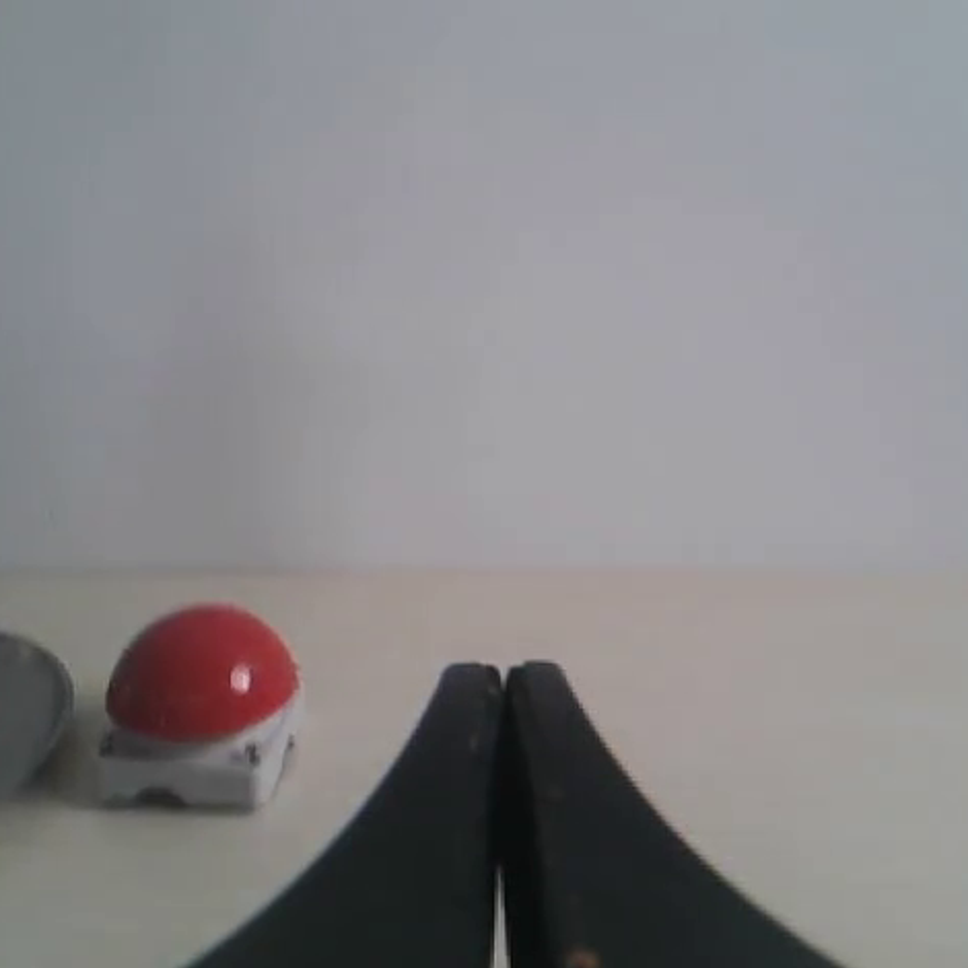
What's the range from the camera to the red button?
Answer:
19.0 inches
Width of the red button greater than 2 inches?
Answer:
yes
